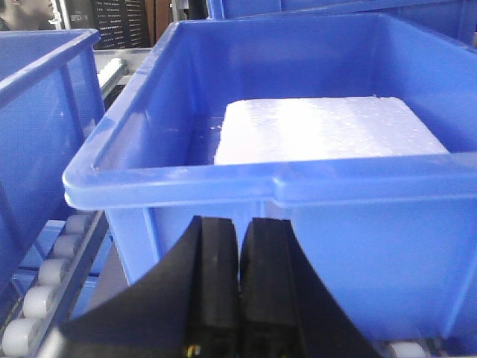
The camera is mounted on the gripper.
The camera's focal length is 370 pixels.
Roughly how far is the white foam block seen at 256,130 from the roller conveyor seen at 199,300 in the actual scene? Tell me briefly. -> ~0.379 m
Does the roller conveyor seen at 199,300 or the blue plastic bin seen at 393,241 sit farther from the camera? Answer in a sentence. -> My answer is the blue plastic bin.
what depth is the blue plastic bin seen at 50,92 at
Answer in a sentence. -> The camera is 0.441 m from the blue plastic bin seen at 50,92.
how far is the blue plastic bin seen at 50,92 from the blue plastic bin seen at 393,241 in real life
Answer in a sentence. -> The distance is about 0.402 m.
